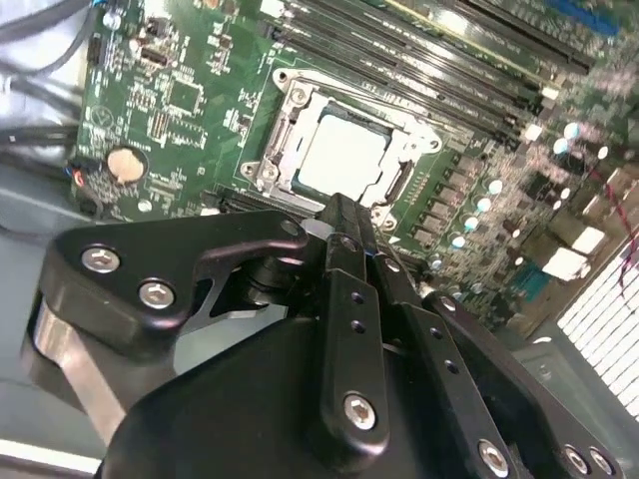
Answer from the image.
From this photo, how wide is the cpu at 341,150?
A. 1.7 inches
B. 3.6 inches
A
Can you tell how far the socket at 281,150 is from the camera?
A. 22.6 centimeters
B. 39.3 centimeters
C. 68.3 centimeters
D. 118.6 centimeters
A
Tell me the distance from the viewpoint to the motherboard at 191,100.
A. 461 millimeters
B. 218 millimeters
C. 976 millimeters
B
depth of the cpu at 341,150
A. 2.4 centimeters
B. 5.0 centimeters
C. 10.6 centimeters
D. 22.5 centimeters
D
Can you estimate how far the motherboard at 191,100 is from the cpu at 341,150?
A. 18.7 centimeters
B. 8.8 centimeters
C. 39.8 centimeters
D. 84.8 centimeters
B
